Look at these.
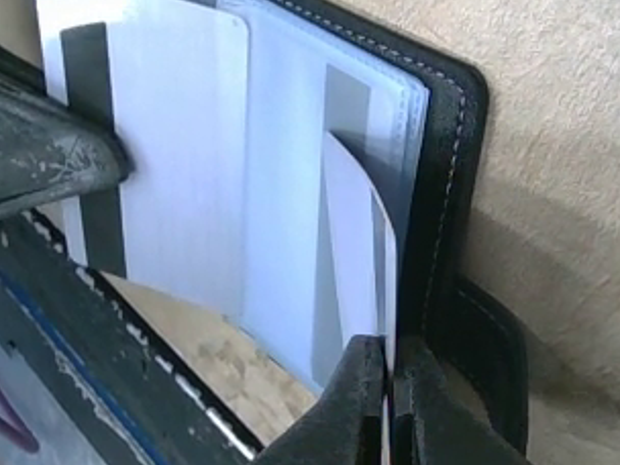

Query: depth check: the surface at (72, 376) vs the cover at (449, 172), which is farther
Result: surface at (72, 376)
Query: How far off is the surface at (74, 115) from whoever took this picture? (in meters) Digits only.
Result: 0.203
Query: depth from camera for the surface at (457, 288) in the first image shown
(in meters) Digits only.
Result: 0.154
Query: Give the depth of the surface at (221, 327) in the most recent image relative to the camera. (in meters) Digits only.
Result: 0.251
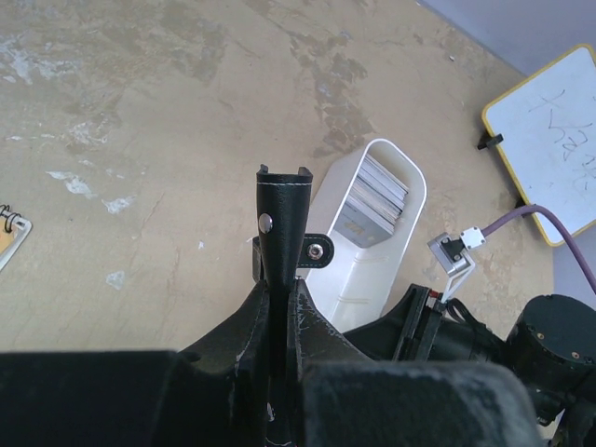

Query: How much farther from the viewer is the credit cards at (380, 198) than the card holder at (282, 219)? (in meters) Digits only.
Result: 0.306
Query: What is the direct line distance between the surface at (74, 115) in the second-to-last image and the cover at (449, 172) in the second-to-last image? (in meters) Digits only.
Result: 0.104
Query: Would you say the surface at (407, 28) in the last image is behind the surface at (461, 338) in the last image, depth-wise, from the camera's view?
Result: Yep
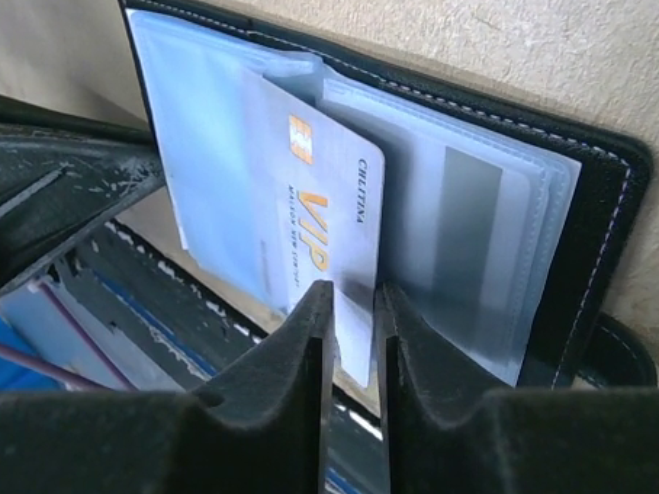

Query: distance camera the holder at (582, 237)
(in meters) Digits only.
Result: 0.108
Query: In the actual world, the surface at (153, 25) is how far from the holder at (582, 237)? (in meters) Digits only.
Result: 0.131
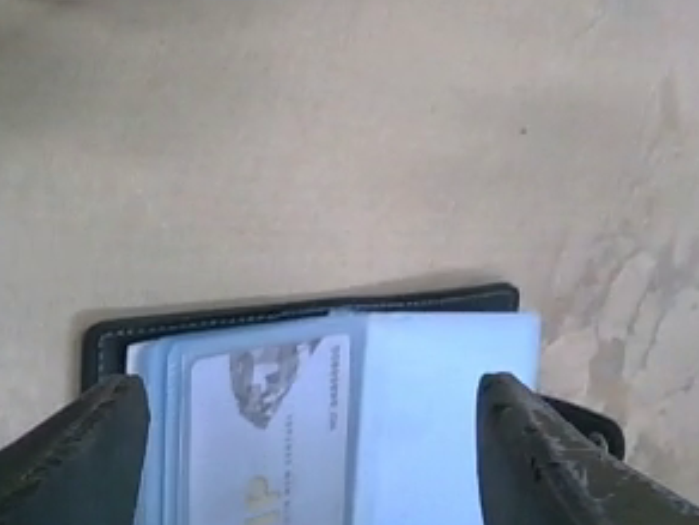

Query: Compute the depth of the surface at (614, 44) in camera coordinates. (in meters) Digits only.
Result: 0.350
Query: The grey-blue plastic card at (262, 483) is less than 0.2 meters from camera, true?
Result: Nope
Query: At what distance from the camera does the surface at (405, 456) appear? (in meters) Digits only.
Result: 0.289
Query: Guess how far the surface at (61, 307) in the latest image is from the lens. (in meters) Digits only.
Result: 0.224
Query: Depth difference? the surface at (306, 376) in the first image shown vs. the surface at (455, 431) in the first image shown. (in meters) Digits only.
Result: 0.109
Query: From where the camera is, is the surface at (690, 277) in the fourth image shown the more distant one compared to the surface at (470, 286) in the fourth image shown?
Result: Yep
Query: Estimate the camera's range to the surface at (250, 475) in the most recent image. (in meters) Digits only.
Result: 0.251
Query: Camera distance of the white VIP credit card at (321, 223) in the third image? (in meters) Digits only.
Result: 0.157
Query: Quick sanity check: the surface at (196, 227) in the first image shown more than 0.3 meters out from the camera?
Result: Nope
